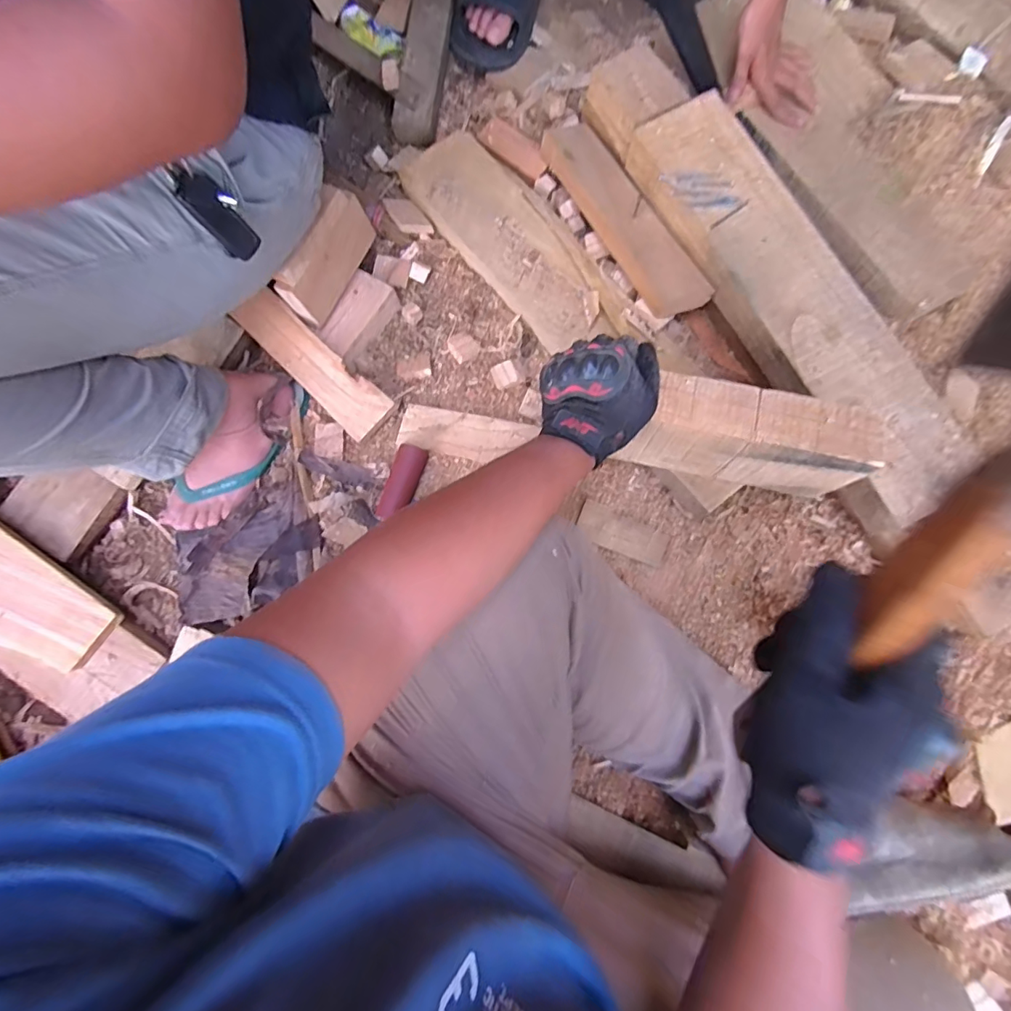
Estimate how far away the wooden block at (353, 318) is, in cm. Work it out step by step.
Endpoints: (385, 283), (336, 355)
Real size: about 12.0 cm
Size in the image = sqrt((385 - 336)^2 + (355 - 283)^2) = 87 px
Focal length: about 490 px
Depth = focal length * real size / size in the image = 490 * 12.0 / 87 = 67.6 cm
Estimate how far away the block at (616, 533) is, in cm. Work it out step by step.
Endpoints: (579, 516), (664, 554)
Real size: about 11.8 cm
Size in the image = sqrt((664 - 579)^2 + (554 - 516)^2) = 93 px
Depth = focal length * real size / size in the image = 490 * 11.8 / 93 = 62.2 cm
